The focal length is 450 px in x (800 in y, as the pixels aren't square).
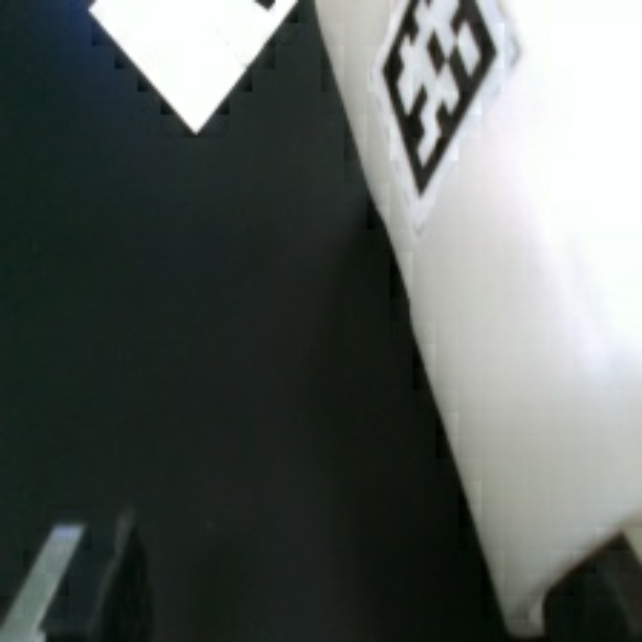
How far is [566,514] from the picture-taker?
2.59 inches

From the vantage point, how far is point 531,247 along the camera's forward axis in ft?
0.221

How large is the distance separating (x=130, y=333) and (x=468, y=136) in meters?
0.134

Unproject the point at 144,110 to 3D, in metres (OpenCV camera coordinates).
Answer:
(-0.087, -0.056, 0.218)

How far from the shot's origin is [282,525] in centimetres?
12.5

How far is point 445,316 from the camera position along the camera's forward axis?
0.081 meters

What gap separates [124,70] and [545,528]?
23.6 centimetres

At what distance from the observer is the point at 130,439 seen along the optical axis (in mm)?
149

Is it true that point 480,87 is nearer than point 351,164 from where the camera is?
Yes

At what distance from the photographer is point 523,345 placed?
0.069m

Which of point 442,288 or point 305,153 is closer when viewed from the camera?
point 442,288

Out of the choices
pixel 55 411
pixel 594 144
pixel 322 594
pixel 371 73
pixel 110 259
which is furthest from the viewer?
pixel 110 259

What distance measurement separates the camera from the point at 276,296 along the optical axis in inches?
6.10

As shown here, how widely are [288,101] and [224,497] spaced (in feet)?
0.334

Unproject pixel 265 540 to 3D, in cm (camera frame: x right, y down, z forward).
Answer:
(-1.7, 3.5, 12.4)

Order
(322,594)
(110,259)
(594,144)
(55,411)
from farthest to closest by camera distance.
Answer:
(110,259), (55,411), (322,594), (594,144)

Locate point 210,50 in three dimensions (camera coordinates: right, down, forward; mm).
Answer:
(-56, -73, 222)

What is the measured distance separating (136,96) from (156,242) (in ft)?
0.223

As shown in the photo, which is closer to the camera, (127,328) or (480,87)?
(480,87)

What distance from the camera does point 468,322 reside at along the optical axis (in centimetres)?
7.7

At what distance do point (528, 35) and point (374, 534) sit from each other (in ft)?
0.250

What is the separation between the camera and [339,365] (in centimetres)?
13.8

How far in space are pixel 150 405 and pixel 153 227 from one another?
51mm
